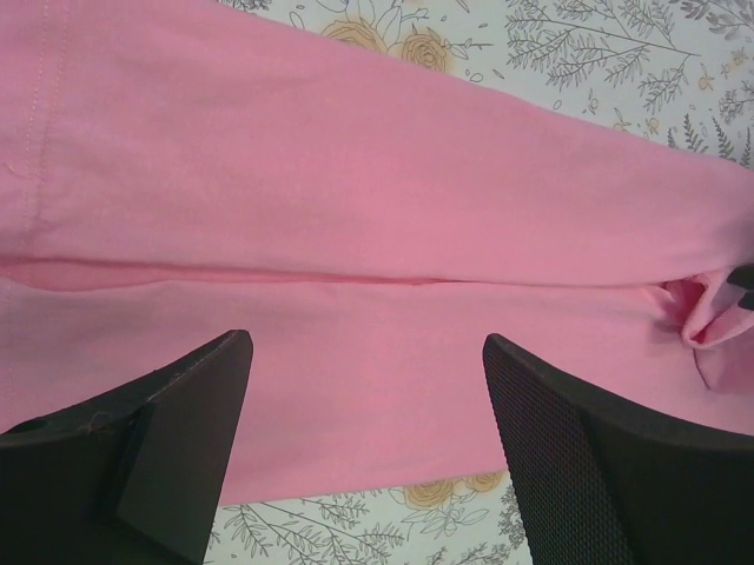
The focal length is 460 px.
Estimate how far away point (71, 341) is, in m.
0.196
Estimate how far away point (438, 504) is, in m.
0.284
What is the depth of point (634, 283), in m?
0.306
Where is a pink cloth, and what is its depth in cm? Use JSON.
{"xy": [210, 173], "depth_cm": 20.8}
